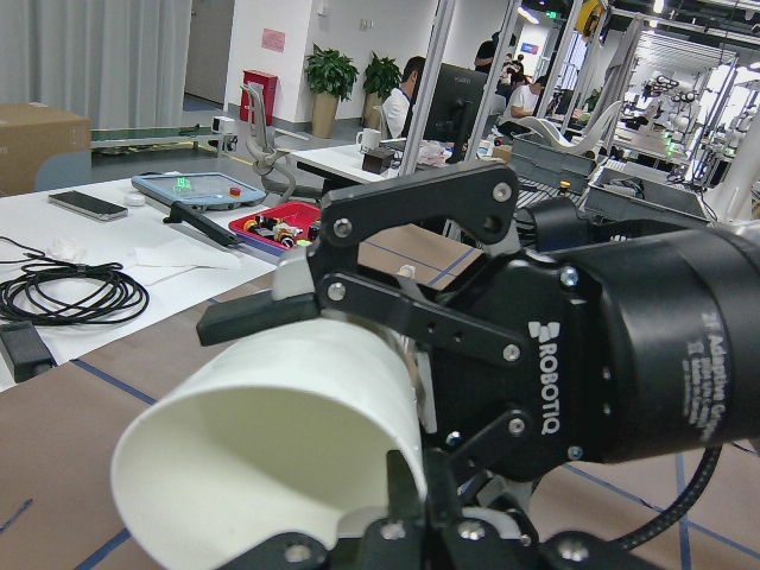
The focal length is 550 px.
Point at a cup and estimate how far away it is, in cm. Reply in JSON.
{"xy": [270, 444], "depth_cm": 18.2}
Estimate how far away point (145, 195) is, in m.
1.409
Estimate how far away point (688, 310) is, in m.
0.160
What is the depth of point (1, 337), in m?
0.745
